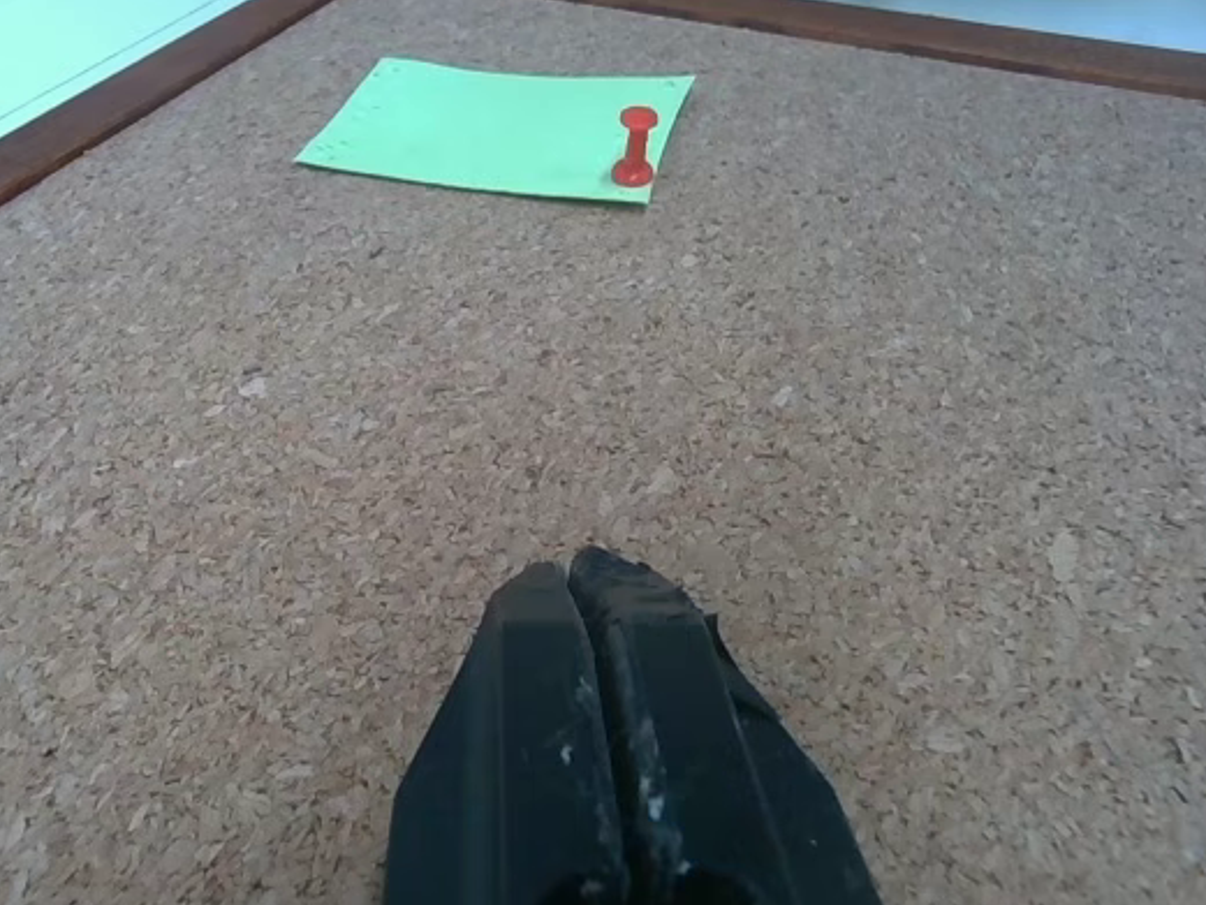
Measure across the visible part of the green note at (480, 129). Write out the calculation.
Real span ≈ 7.1 cm
Endpoints: (329, 121), (667, 140)
Span in the image = √((667 - 329)² + (140 - 121)²) = 339 px
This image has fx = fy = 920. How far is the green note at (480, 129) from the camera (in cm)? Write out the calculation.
Depth = focal length · real span / span in the image = 920 · 7.1 / 339 = 19.3 cm
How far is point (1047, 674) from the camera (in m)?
0.102
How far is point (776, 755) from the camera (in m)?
0.073
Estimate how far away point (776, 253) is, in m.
0.156
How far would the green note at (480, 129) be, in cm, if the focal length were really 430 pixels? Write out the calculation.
Depth = focal length · real span / span in the image = 430 · 7.1 / 339 = 9.0 cm
